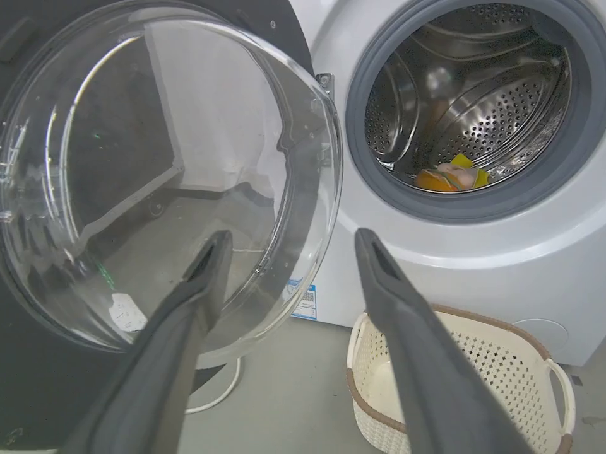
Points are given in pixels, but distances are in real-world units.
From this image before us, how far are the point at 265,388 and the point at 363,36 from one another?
0.642 meters

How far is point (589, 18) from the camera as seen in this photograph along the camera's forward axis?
0.329m

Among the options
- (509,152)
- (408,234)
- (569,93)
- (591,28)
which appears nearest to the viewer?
(591,28)

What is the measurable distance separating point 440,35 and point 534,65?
0.690 feet

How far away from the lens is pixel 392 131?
83.2cm

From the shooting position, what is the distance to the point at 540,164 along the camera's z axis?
1.499 feet

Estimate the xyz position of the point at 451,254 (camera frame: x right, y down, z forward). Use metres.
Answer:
(0.260, 0.048, 0.544)

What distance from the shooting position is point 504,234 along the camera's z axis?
1.642 feet

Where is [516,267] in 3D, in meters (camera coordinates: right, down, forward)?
(0.349, 0.066, 0.505)

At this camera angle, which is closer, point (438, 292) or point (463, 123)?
point (438, 292)

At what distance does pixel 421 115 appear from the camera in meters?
0.792

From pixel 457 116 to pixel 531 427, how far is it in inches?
25.70

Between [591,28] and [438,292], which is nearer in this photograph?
[591,28]

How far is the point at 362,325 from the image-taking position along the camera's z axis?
0.567m

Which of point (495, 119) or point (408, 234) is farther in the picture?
point (495, 119)

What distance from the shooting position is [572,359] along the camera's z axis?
57.8 cm

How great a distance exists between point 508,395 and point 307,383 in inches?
14.45

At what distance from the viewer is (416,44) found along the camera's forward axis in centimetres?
68.6

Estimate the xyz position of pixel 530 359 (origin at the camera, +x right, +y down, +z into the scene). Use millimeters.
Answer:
(375, 219, 506)

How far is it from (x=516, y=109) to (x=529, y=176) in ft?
1.101

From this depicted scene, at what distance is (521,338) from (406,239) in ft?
0.820

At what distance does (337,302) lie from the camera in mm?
667

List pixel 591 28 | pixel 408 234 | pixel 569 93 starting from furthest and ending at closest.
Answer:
pixel 408 234
pixel 569 93
pixel 591 28
